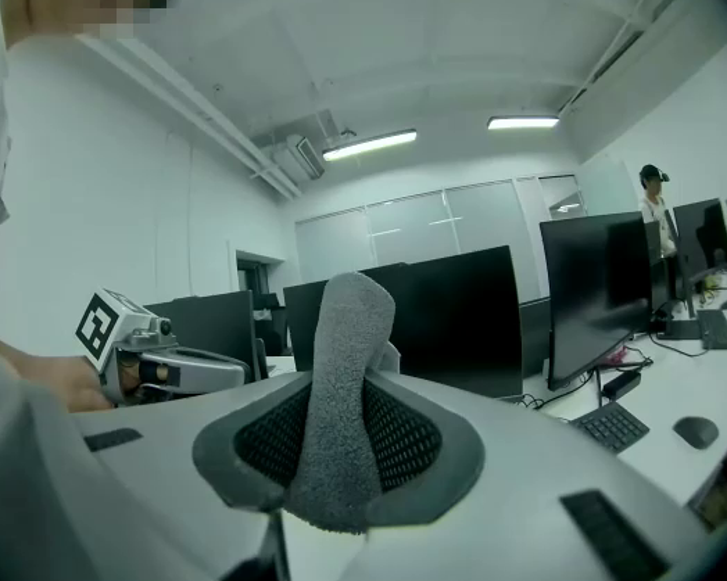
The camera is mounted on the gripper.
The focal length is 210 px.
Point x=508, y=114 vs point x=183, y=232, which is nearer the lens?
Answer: point x=183, y=232
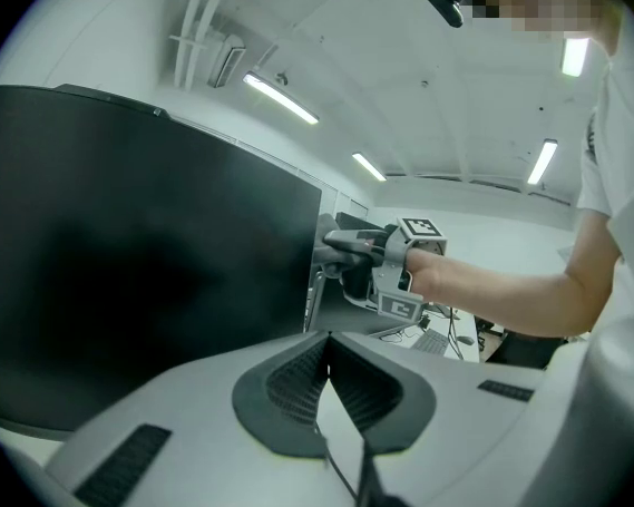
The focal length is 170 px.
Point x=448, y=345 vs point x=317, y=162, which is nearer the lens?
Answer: point x=448, y=345
